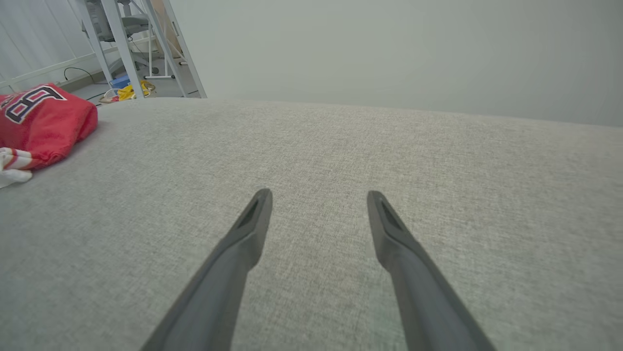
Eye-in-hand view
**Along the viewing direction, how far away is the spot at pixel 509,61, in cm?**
The depth is 36.0 cm.

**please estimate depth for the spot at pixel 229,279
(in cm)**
The depth is 6.5 cm.

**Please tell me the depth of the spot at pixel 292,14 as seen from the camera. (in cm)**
The depth is 46.3 cm.

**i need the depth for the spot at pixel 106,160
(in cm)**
Maybe 23.5 cm.

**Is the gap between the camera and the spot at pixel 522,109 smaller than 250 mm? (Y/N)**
N

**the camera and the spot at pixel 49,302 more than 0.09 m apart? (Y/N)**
Y

